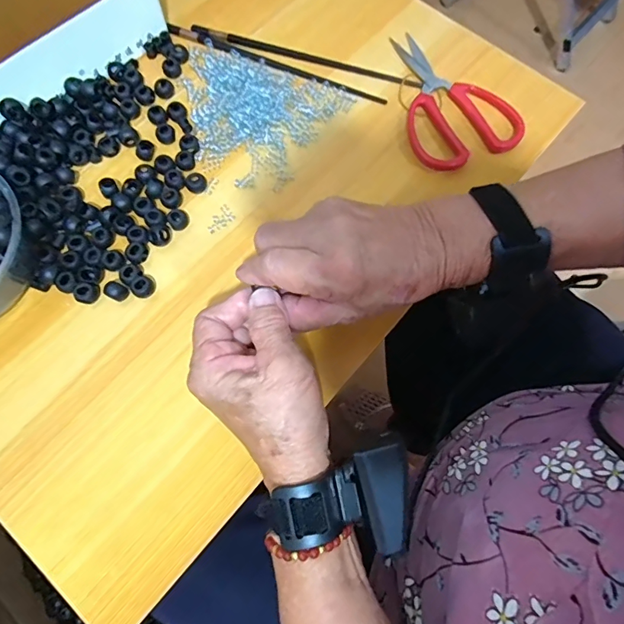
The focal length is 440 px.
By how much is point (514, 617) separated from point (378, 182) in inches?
13.12

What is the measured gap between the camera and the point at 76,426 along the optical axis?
327 millimetres

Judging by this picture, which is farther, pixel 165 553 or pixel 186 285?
pixel 186 285

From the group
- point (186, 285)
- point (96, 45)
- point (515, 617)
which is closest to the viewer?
point (515, 617)

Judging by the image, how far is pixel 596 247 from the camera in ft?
0.892

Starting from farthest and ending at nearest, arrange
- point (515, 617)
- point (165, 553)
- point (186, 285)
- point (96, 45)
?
1. point (96, 45)
2. point (186, 285)
3. point (165, 553)
4. point (515, 617)

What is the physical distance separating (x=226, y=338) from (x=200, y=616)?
0.827 ft

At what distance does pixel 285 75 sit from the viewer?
1.387ft

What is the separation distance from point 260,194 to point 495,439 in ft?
0.940

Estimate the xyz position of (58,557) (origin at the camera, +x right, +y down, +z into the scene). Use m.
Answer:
(-0.172, 0.167, 0.296)

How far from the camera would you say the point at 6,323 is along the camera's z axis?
35.1 cm

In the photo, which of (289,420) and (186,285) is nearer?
(289,420)

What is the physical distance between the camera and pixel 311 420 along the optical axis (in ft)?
0.853

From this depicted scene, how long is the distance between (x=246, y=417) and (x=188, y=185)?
0.732 feet

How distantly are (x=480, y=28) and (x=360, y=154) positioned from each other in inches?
43.38

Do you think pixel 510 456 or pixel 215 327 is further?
pixel 510 456

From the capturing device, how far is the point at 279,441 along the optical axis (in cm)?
25.3

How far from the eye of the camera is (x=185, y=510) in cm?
31.4

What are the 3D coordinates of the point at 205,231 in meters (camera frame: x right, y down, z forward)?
(-0.092, -0.069, 0.375)

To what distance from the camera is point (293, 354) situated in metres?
0.260

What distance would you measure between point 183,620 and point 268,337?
0.882 feet

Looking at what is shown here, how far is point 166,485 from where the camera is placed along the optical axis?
317mm

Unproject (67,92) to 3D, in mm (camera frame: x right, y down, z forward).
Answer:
(-219, -196, 389)
